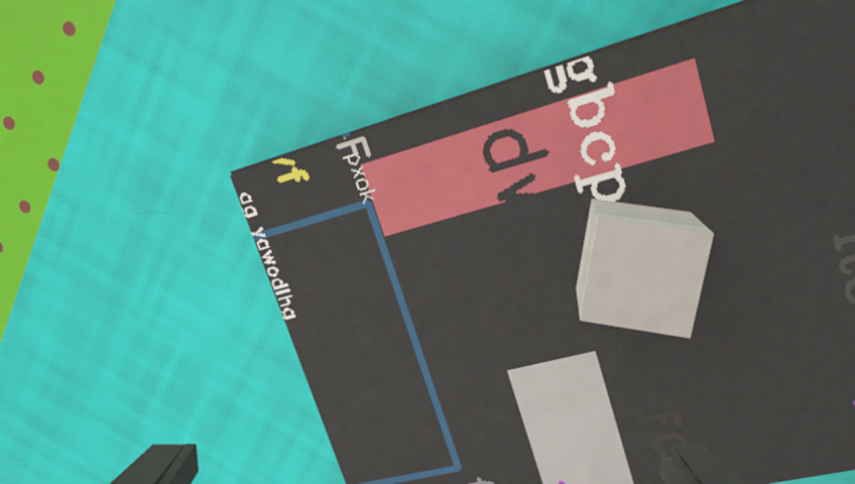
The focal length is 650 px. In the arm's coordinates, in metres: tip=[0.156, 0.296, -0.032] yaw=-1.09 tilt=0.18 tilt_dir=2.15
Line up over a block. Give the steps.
Block: pixel (642, 267)
Spot straight below the gripper: (461, 357)
Error right in the image ≈ 0.041 m
Error up in the image ≈ 0.034 m
Image right, in the arm's axes = (cos(yaw), sin(yaw)) = (cos(-1.09), sin(-1.09)) = (0.462, -0.887)
Image up, in the arm's axes = (-sin(yaw), cos(yaw)) = (0.887, 0.462)
Move = error right * image right + error up * image up = 0.041 * (0.462, -0.887) + 0.034 * (0.887, 0.462) = (0.049, -0.021) m
Goal = tip + move = (0.156, 0.296) + (0.049, -0.021) = (0.205, 0.275) m
Length of the move = sqrt(0.049^2 + (-0.021)^2) = 0.053 m
Lined up before moving (within 0.02 m)? 0.053 >= 0.02, so no
